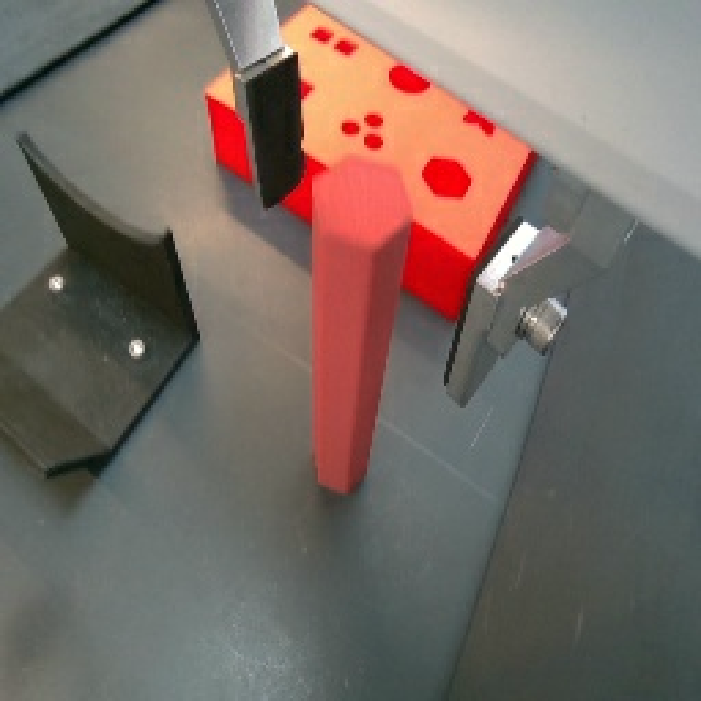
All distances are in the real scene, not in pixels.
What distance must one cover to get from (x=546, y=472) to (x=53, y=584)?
264 mm

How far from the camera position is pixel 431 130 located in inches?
12.54

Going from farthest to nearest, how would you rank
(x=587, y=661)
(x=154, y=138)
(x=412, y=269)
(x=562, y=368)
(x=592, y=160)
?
1. (x=154, y=138)
2. (x=412, y=269)
3. (x=562, y=368)
4. (x=587, y=661)
5. (x=592, y=160)

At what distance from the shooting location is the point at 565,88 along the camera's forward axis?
66 millimetres

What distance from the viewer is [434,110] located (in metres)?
0.33

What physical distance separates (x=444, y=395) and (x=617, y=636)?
0.13 metres

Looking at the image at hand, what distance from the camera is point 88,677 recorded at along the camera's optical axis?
20.1cm

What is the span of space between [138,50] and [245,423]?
352mm

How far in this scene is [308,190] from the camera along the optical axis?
0.32 metres

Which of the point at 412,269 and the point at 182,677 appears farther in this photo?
the point at 412,269

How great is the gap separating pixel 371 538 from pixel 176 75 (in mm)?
383

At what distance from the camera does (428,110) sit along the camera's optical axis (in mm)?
330

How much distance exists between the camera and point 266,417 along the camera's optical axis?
0.26 metres

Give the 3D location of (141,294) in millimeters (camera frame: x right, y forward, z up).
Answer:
(-134, 283, 28)

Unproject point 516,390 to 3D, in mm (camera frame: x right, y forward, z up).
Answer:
(115, 282, -20)

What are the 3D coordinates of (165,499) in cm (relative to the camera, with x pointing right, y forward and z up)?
(-9.9, 23.9, -6.3)

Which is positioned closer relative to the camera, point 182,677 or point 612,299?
point 182,677

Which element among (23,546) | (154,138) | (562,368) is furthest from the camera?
(154,138)

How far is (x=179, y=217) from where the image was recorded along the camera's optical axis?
336mm

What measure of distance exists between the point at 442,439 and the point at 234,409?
0.13m

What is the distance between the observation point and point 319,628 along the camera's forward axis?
215 millimetres

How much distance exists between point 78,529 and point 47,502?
0.075 feet

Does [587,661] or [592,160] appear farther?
[587,661]
